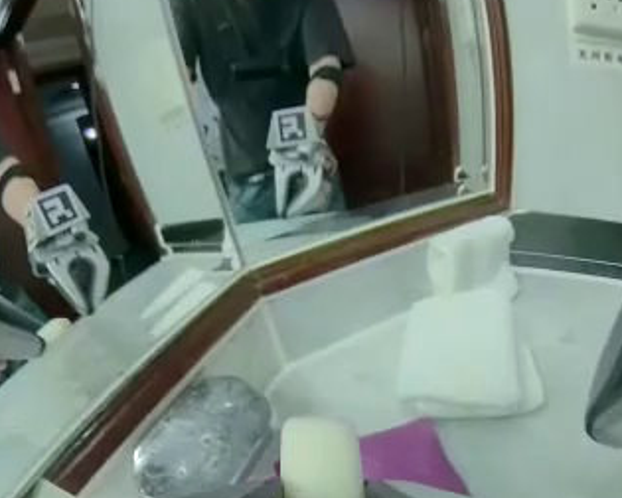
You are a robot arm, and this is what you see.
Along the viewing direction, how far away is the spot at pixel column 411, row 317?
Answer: about 311 millimeters
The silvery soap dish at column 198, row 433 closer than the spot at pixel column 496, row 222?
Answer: yes
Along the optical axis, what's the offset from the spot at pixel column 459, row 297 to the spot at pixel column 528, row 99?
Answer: about 51 millimeters
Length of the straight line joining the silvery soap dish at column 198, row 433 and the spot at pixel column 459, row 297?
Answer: about 275 millimeters
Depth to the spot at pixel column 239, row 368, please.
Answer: about 265 millimeters
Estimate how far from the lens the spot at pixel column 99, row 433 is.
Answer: about 144 millimeters
